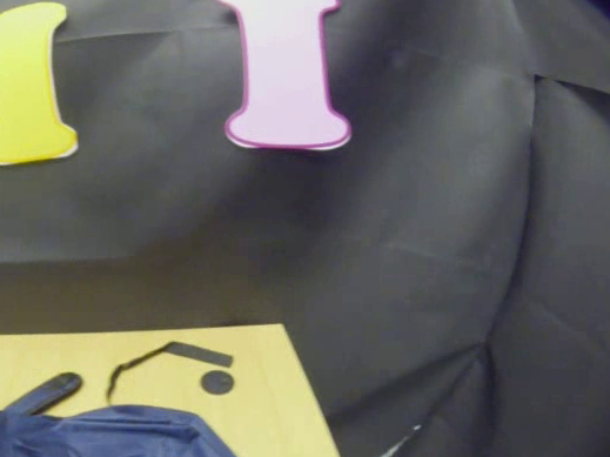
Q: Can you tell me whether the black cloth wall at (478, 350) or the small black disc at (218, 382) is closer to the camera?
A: Checking the black cloth wall at (478, 350) against the small black disc at (218, 382), the one with less depth is the small black disc.
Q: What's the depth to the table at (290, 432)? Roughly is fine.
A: In this image, the depth of the table at (290, 432) is roughly 48 cm.
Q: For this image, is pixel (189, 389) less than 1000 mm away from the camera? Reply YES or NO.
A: YES
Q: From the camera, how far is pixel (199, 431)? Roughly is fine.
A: From where the picture was taken, pixel (199, 431) is about 39 cm away.
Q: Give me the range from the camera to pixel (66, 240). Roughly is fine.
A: From where the picture was taken, pixel (66, 240) is about 52 cm away.
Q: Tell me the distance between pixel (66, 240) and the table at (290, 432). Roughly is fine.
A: Pixel (66, 240) and the table at (290, 432) are 48 cm apart.
